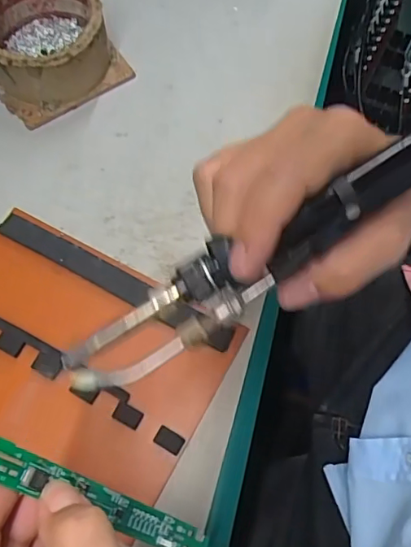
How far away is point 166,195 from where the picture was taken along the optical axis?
0.348 metres

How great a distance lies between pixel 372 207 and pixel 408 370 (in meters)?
0.214

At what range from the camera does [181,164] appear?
357 millimetres

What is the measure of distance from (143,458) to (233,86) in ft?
0.855

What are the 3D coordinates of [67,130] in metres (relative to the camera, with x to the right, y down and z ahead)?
(-0.095, -0.099, 0.368)

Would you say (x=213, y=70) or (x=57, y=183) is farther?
(x=213, y=70)

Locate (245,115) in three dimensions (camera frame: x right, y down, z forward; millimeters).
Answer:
(28, -112, 373)

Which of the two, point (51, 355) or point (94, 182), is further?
point (94, 182)

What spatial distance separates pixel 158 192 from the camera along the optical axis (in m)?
0.350

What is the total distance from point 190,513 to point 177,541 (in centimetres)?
4.5

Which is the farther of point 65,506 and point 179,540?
point 179,540

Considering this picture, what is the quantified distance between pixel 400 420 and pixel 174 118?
0.270 meters

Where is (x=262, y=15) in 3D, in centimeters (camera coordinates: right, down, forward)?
(4.3, -19.7, 40.4)

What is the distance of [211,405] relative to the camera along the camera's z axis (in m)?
0.299

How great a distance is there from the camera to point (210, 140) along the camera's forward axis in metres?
0.367

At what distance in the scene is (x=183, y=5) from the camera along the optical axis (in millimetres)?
409

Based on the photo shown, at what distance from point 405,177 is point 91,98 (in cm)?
23.8

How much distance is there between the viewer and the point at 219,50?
1.297ft

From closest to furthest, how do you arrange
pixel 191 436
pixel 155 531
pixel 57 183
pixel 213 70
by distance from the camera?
pixel 155 531 < pixel 191 436 < pixel 57 183 < pixel 213 70

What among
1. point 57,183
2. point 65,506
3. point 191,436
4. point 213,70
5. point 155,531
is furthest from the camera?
point 213,70

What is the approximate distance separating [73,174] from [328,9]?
23.4cm

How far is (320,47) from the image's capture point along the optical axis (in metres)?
0.396

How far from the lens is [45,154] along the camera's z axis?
361 mm
